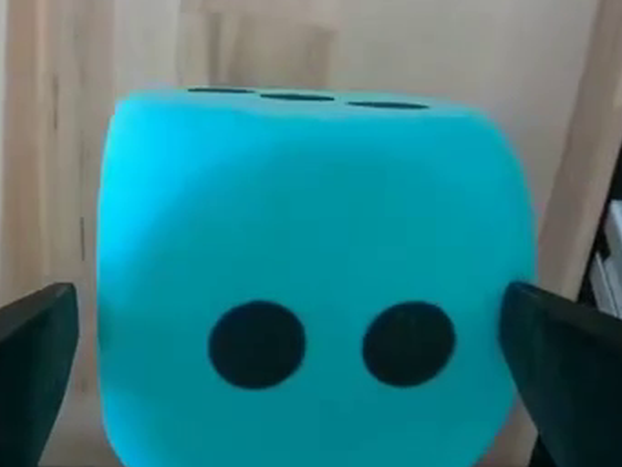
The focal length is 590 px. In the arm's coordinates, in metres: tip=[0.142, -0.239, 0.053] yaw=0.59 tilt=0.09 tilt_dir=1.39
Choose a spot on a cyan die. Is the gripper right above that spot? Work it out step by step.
Cyan die: pixel (318, 238)
Going straight down, the gripper lands at: (291, 303)
Offset right in the picture ~ 0.003 m
Offset up in the picture ~ 0.016 m
Picture right, in the arm's axes = (cos(yaw), sin(yaw)) = (cos(0.59), sin(0.59)) = (0.831, 0.556)
Picture up, in the arm's axes = (-sin(yaw), cos(yaw)) = (-0.556, 0.831)
Move = offset right * picture right + offset up * picture up = 0.003 * (0.831, 0.556) + 0.016 * (-0.556, 0.831) = (-0.006, 0.015) m
Goal = tip + move = (0.142, -0.239) + (-0.006, 0.015) = (0.136, -0.224) m
Length of the move = sqrt((-0.006)**2 + 0.015**2) = 0.016 m
Lined up (within 0.02 m)? 0.016 < 0.02, so yes
